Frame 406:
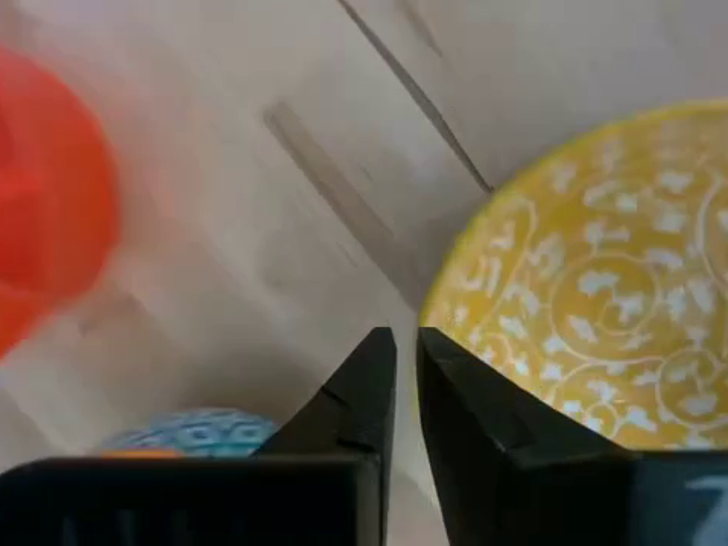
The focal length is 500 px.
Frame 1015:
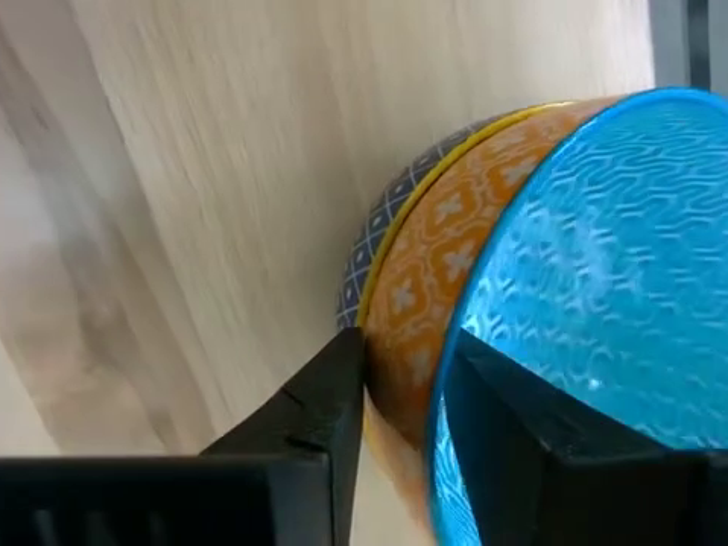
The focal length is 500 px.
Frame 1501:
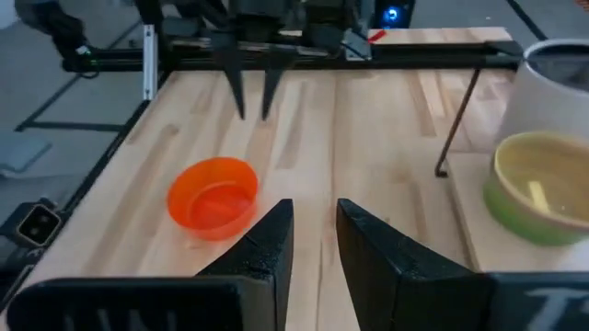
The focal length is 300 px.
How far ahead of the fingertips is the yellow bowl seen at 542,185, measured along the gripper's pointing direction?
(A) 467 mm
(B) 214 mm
(B)
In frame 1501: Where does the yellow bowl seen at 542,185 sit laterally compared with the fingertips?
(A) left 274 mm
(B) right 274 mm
(B)
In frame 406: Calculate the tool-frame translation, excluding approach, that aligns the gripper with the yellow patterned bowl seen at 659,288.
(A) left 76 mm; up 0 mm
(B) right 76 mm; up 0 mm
(B)
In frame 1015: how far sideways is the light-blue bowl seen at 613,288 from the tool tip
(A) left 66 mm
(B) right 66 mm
(B)
